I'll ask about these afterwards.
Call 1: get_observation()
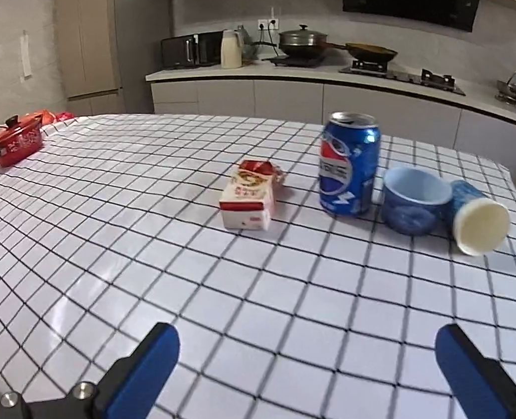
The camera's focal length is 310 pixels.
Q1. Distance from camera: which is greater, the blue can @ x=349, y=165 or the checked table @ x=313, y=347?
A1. the blue can

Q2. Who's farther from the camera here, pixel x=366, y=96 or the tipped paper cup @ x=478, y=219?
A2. pixel x=366, y=96

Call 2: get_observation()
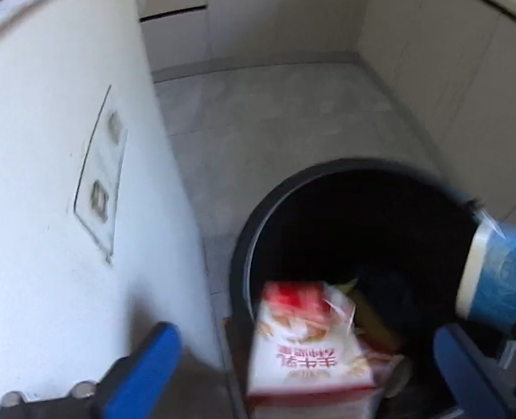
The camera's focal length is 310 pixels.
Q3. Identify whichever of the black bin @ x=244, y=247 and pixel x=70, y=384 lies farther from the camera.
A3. the black bin @ x=244, y=247

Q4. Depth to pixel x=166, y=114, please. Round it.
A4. 142 cm

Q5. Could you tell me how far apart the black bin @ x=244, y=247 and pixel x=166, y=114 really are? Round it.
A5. 137 cm

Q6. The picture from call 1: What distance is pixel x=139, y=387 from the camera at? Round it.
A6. 8 cm

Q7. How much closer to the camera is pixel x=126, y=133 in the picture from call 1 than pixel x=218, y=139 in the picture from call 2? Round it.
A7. 61 cm

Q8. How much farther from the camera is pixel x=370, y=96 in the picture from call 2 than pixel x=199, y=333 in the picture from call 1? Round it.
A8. 126 cm

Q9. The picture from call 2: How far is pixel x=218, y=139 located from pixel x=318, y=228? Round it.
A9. 105 cm

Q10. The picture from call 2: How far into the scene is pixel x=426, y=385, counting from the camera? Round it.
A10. 23 cm

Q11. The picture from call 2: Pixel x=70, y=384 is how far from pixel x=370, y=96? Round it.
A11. 168 cm

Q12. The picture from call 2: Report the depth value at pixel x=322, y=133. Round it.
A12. 130 cm

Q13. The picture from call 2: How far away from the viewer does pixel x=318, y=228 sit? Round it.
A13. 32 cm

